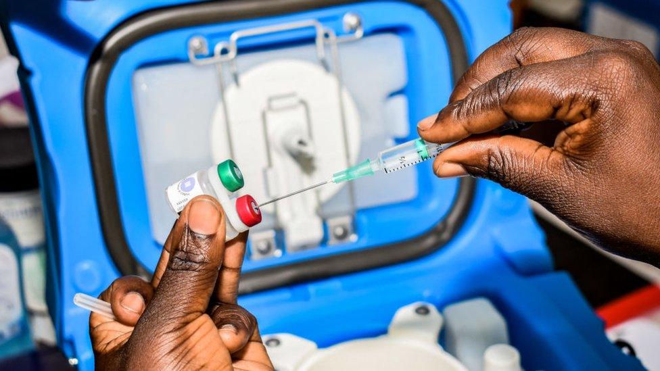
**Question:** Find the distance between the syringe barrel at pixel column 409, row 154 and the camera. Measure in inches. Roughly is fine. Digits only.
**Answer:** 16

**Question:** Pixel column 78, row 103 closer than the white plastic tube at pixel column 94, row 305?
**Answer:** Nope

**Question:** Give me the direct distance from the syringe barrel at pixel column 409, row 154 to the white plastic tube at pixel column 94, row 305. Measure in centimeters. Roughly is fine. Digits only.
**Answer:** 14

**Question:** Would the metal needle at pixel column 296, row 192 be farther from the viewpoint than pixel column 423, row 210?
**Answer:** Nope

